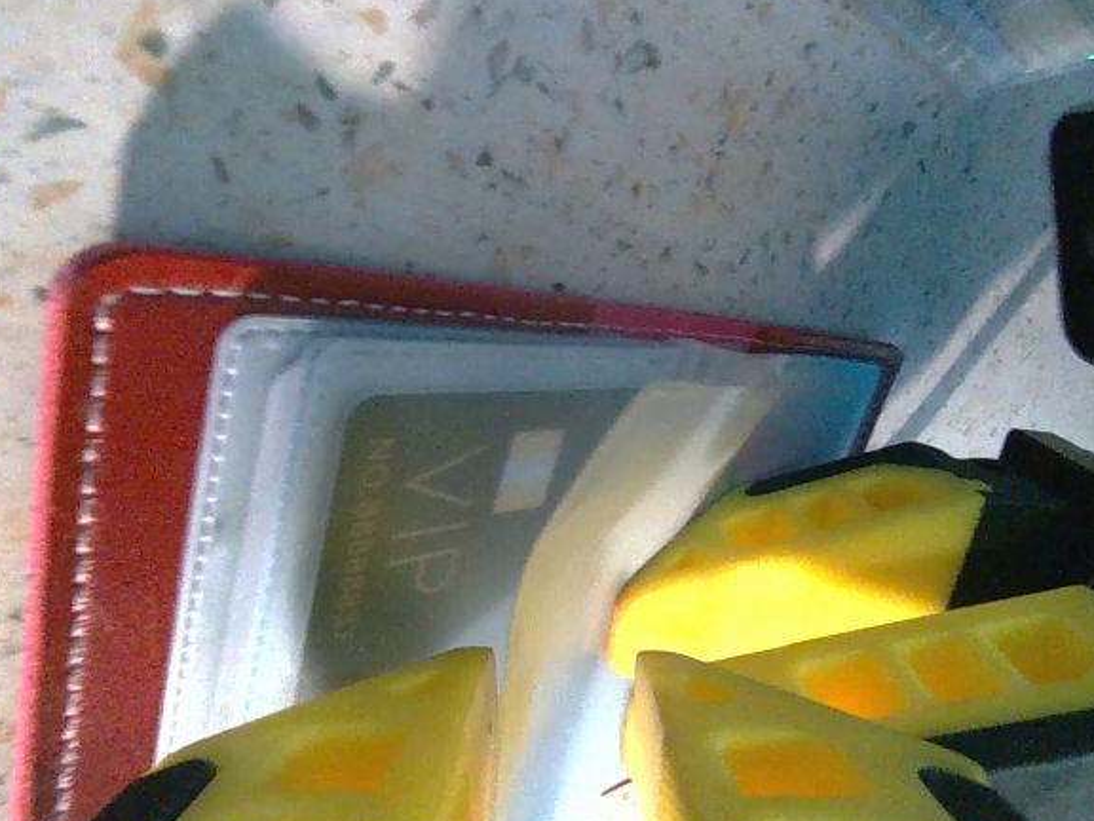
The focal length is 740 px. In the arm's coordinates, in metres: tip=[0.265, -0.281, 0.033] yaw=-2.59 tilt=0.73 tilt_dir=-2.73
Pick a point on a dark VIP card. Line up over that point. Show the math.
Dark VIP card: at (451, 483)
Spot straight below the gripper: (502, 629)
Offset right in the image: about -0.006 m
Offset up in the image: about 0.028 m
Image right, in the arm's axes = (cos(yaw), sin(yaw)) = (cos(-2.59), sin(-2.59)) = (-0.852, -0.524)
Image up, in the arm's axes = (-sin(yaw), cos(yaw)) = (0.524, -0.852)
Move = offset right * image right + offset up * image up = -0.006 * (-0.852, -0.524) + 0.028 * (0.524, -0.852) = (0.020, -0.021) m
Goal = tip + move = (0.265, -0.281) + (0.020, -0.021) = (0.285, -0.302) m
Length of the move = sqrt(0.020^2 + (-0.021)^2) = 0.029 m
Already lined up (within 0.02 m)? 0.029 >= 0.02, so no
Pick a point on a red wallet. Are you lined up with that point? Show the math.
Red wallet: at (139, 318)
Spot straight below the gripper: (502, 629)
Offset right in the image: about -0.030 m
Offset up in the image: about 0.055 m
Image right, in the arm's axes = (cos(yaw), sin(yaw)) = (cos(-2.59), sin(-2.59)) = (-0.852, -0.524)
Image up, in the arm's axes = (-sin(yaw), cos(yaw)) = (0.524, -0.852)
Move = offset right * image right + offset up * image up = -0.030 * (-0.852, -0.524) + 0.055 * (0.524, -0.852) = (0.054, -0.031) m
Goal = tip + move = (0.265, -0.281) + (0.054, -0.031) = (0.319, -0.312) m
Length of the move = sqrt(0.054^2 + (-0.031)^2) = 0.062 m
Lined up (within 0.02 m)? 0.062 >= 0.02, so no
